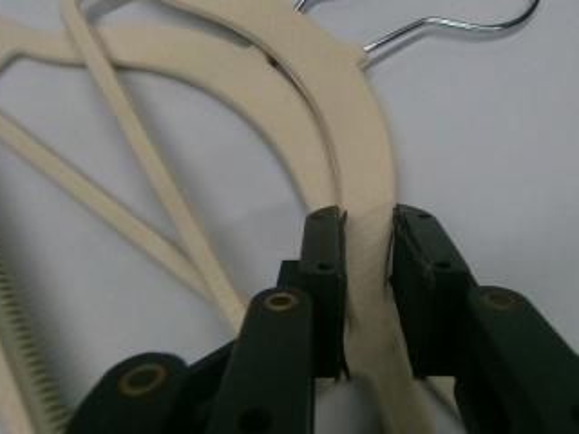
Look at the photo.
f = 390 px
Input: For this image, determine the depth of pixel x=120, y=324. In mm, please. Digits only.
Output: 101
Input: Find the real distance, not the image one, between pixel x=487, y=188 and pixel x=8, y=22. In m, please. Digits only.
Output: 0.161
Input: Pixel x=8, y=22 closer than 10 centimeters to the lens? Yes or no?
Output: no
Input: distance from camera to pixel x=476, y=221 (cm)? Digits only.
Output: 9.8
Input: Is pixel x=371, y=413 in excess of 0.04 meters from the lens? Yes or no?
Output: yes
